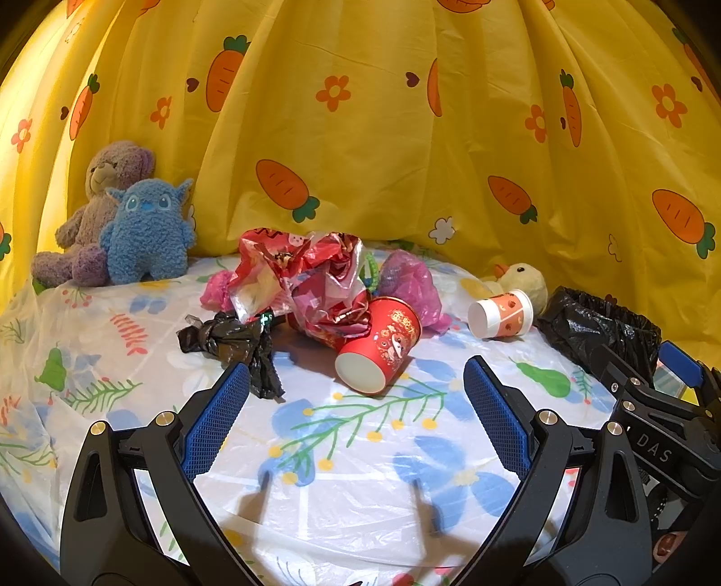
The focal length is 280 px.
> Is distance camera to pixel (224, 257) smaller than 800 mm? Answer yes or no.
Yes.
> Compute the depth of pixel (344, 78) in camera coordinates. Measure in millimeters. Reply in plain English.
Somewhere near 433 mm.
> Q: distance between pixel (344, 78) and pixel (215, 331) in millimeters? Reply in plain English.
roughly 510 mm
> Out of pixel (215, 331) and pixel (310, 519), which one is the farther away? Reply in plain English.
My answer is pixel (215, 331).
> Which is the closer of the two, pixel (477, 274) or pixel (382, 381)? Reply in plain English.
Pixel (382, 381) is closest.
